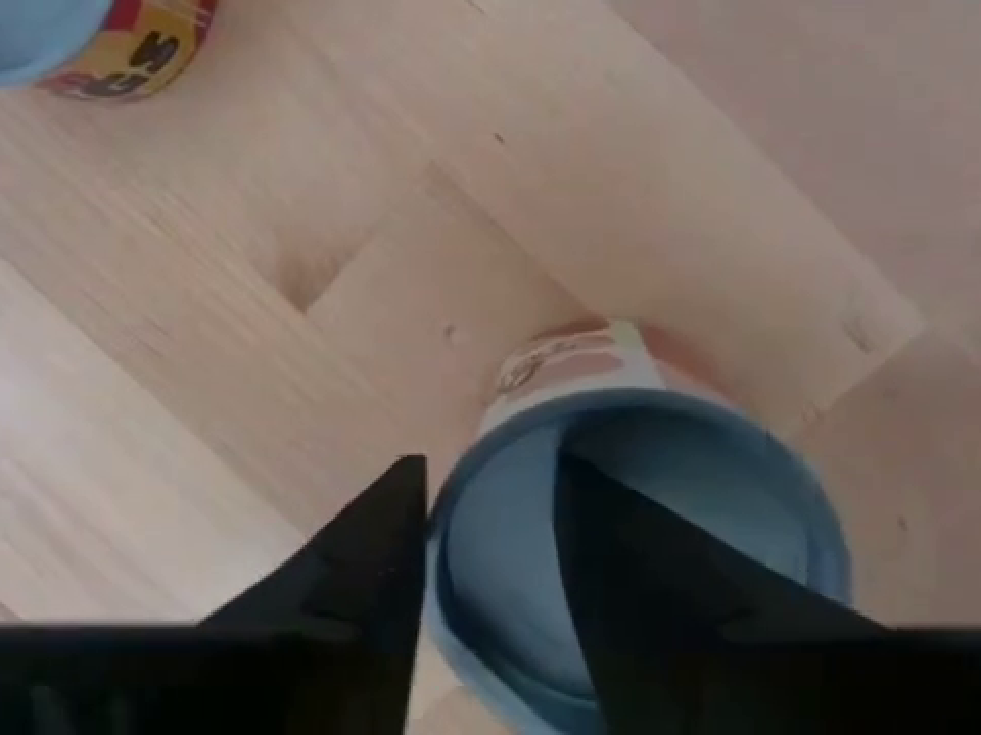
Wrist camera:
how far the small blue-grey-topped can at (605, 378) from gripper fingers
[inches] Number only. 0.9
